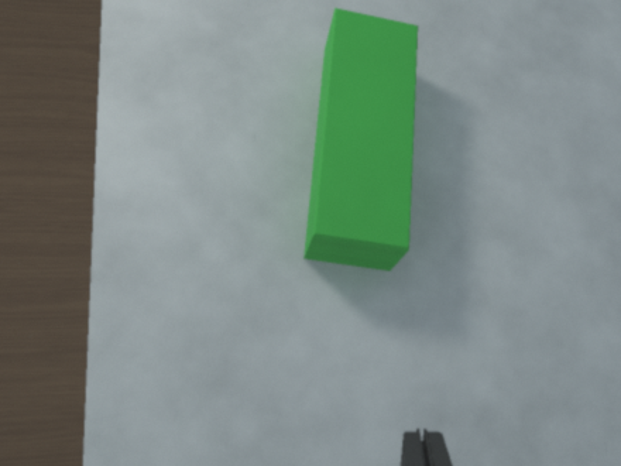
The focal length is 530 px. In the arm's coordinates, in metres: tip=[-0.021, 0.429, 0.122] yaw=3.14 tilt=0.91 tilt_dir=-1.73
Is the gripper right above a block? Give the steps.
Block: pixel (364, 143)
Spot straight below the gripper: (299, 451)
Gap right in the picture: about 0.033 m
Gap up in the picture: about 0.180 m
Picture right, in the arm's axes = (cos(yaw), sin(yaw)) = (cos(3.14), sin(3.14)) = (-1.000, 0.002)
Picture up, in the arm's axes = (-sin(yaw), cos(yaw)) = (-0.002, -1.000)
Move = gap right * picture right + gap up * picture up = 0.033 * (-1.000, 0.002) + 0.180 * (-0.002, -1.000) = (-0.033, -0.180) m
New position = tip + move = (-0.021, 0.429) + (-0.033, -0.180) = (-0.054, 0.249) m
Length of the move = sqrt((-0.033)^2 + (-0.180)^2) = 0.183 m
Lined up (within 0.02 m)? 0.183 >= 0.02, so no
